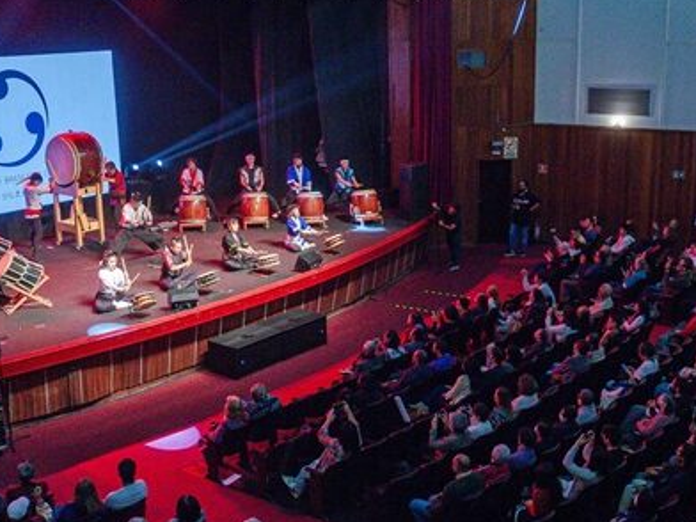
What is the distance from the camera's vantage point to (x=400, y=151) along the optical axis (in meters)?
19.9

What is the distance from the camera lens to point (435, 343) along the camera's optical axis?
11.6 metres

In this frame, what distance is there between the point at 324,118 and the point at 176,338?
7.09 metres

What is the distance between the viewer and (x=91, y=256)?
1587cm

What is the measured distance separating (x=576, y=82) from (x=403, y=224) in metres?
4.44

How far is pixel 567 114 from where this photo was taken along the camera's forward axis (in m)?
20.0

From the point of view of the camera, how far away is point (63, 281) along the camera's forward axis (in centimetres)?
1459

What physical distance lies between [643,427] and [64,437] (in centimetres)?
579

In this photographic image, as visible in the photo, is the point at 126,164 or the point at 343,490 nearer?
the point at 343,490

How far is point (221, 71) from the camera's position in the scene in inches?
766

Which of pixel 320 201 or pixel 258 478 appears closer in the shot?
pixel 258 478

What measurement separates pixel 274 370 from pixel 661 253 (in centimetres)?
599

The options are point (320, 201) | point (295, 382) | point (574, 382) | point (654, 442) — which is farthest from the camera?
point (320, 201)

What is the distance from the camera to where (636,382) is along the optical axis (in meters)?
10.4

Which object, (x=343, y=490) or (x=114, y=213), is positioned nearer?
(x=343, y=490)

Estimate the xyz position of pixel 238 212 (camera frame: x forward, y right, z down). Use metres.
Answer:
(18.29, -1.72, -0.78)

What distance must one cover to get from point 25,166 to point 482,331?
7.40 m

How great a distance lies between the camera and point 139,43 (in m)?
18.2

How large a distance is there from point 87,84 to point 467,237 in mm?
7004

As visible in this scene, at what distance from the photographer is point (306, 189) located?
17744 millimetres

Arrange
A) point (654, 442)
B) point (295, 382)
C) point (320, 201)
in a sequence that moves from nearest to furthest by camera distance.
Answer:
point (654, 442), point (295, 382), point (320, 201)

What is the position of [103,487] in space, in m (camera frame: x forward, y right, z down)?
(10.47, -2.18, 2.04)

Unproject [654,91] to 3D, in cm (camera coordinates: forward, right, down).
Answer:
(1914, 527, -293)
